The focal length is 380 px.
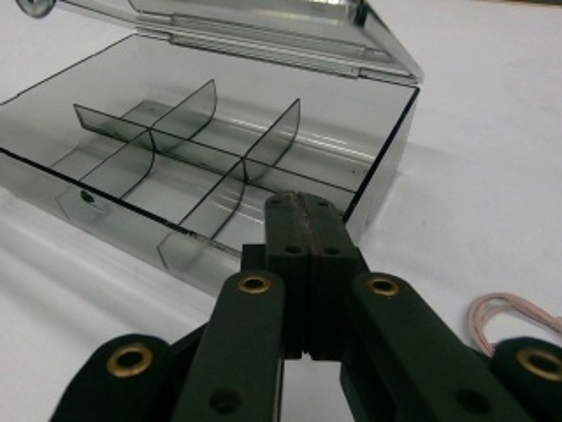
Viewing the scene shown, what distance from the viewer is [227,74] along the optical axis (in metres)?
0.224

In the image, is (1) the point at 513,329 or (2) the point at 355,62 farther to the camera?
(2) the point at 355,62

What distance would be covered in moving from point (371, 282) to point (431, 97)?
223mm

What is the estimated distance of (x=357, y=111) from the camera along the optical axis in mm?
202

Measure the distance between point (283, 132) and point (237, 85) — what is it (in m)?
0.047

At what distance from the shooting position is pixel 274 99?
222 millimetres

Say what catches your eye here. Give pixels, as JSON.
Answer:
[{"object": "looped pink cord", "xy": [534, 329]}]

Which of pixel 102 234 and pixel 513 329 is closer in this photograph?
pixel 513 329

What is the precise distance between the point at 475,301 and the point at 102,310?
0.476 feet

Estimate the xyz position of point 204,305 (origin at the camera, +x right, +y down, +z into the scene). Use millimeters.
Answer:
(-31, 37, 151)

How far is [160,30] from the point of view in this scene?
0.222 m

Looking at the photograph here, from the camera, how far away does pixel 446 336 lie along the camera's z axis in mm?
58

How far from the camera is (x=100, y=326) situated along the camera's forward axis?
5.69 inches

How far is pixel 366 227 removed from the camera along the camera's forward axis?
0.178 metres

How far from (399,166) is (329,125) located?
45 mm

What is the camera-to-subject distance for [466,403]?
49 millimetres

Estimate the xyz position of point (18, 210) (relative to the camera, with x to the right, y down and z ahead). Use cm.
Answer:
(-13.7, 0.0, 19.1)

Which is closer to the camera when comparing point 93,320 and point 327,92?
point 93,320
